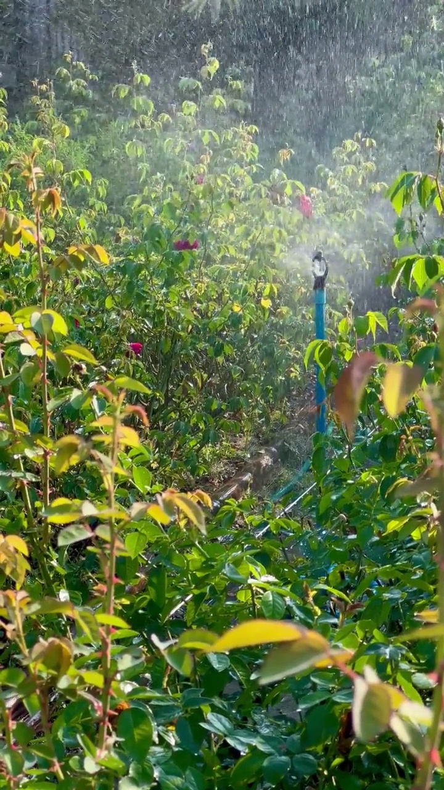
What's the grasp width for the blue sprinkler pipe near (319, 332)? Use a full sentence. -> A gripper closing on the blue sprinkler pipe near (319, 332) needs an opening of about 0.02 m.
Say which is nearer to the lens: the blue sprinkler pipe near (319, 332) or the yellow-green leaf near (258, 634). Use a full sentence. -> Of the blue sprinkler pipe near (319, 332) and the yellow-green leaf near (258, 634), the lower depth value goes to the yellow-green leaf.
